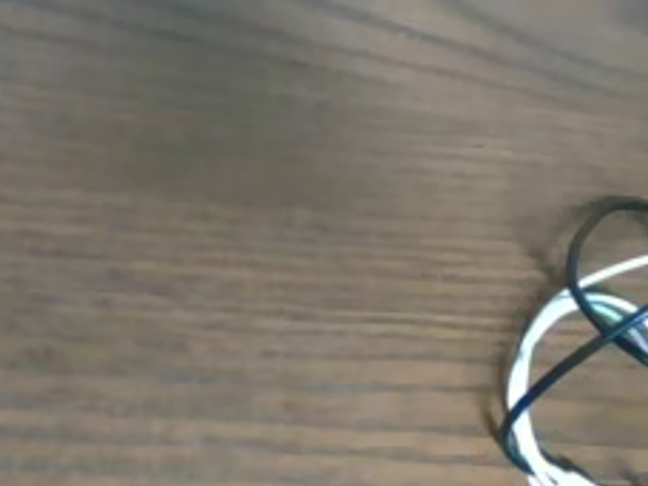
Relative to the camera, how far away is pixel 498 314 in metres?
0.376

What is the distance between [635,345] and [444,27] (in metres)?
0.161

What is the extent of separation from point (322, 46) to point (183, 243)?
10.1 cm

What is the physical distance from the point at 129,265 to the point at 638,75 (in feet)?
0.815

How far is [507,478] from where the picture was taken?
1.159 ft

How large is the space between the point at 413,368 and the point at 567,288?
3.03 inches

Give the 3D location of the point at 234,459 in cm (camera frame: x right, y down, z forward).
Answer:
(-3.0, 7.5, 33.3)

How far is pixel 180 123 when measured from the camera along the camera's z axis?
0.369 m

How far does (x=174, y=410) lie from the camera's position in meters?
0.334

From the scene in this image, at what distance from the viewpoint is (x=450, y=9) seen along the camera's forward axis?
41.7 cm

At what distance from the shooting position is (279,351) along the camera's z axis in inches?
13.74

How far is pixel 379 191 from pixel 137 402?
12.2 centimetres

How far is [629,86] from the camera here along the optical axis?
0.431 meters

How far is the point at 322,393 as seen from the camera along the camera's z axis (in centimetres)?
34.7

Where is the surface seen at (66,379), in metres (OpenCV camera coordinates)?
(-0.081, 0.046, 0.330)

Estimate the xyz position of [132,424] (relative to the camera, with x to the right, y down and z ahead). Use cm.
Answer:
(-6.2, 6.2, 32.9)

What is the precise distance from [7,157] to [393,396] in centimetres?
15.4

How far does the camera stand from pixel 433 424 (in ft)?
1.159
